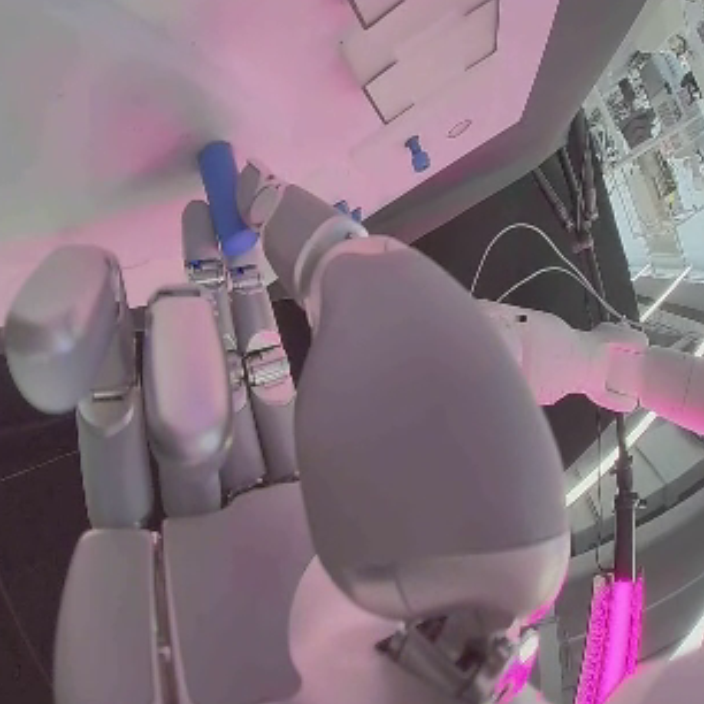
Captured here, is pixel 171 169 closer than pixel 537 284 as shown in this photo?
Yes

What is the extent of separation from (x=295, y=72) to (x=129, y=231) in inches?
4.73

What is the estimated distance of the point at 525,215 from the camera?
0.668 m

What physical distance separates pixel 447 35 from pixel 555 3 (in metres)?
0.107

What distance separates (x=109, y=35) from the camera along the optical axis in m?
0.052

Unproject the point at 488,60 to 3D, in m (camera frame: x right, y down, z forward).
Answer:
(0.093, -0.145, 0.153)

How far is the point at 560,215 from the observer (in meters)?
0.635

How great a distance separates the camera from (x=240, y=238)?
116 millimetres

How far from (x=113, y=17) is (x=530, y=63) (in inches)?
10.35

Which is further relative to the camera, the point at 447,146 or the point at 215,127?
the point at 447,146

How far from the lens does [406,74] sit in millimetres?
113

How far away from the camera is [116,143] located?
0.089m

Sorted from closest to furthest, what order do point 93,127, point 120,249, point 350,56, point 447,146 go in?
point 93,127 < point 350,56 < point 120,249 < point 447,146

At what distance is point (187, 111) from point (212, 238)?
4.5 centimetres

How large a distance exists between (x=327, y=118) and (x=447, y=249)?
0.646 m

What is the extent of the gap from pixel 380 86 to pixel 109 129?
11.3cm

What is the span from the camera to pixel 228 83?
9.7 centimetres

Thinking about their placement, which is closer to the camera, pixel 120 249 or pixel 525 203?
pixel 120 249

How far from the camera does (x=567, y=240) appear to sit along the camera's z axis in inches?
25.58

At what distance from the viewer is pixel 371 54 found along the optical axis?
10.0 centimetres

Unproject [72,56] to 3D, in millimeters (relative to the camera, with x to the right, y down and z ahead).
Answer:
(-82, -67, 49)

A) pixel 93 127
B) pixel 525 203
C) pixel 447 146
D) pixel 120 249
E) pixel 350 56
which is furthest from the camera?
pixel 525 203

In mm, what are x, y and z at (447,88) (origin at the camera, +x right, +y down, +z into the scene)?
(64, -130, 162)
